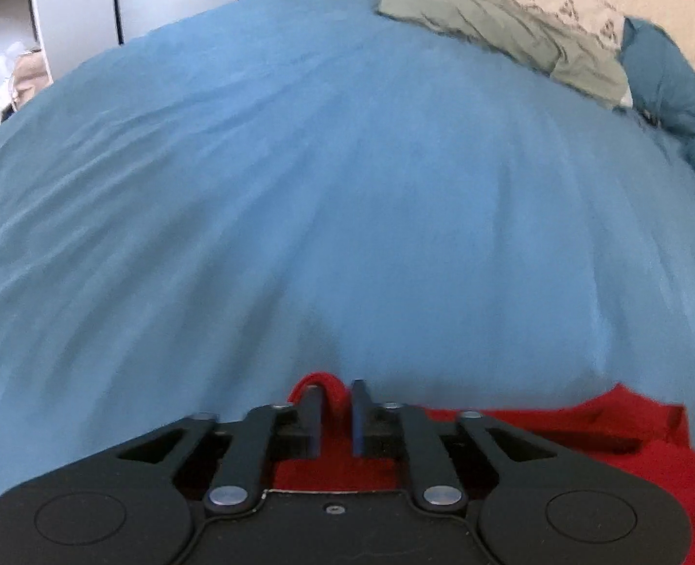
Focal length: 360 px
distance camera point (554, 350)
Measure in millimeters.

198 millimeters

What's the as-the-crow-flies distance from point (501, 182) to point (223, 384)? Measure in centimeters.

27.3 centimeters

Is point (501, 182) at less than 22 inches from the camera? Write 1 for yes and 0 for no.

1

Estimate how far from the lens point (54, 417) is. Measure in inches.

4.9 inches

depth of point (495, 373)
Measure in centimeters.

18.2 centimeters

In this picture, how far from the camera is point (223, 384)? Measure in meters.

0.157 meters

